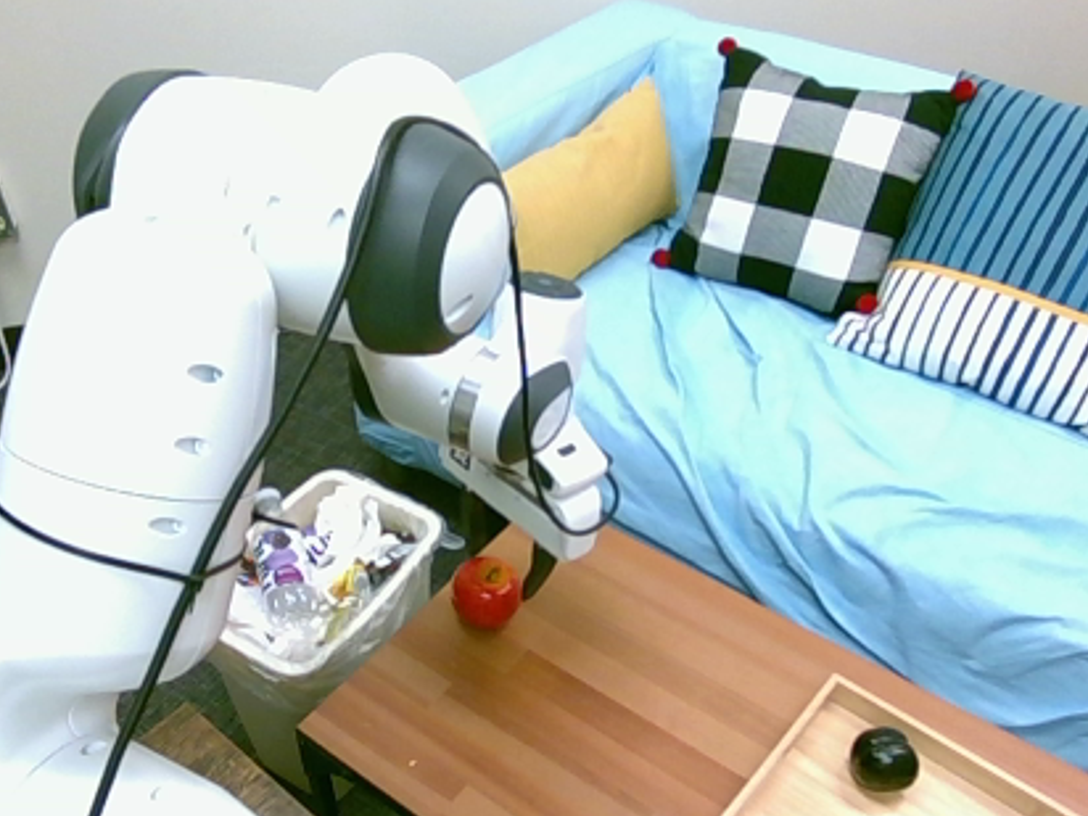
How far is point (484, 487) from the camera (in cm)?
107.2
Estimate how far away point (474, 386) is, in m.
0.859
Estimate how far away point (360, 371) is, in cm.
87.5
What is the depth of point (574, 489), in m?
0.967
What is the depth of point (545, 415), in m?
0.870
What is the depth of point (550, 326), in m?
0.886
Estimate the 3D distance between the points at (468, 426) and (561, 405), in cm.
8.6
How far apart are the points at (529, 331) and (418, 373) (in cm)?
10.0
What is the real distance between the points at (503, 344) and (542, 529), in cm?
21.4
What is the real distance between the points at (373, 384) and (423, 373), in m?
0.045
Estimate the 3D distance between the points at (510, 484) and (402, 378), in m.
0.205
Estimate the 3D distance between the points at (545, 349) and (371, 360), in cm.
14.9
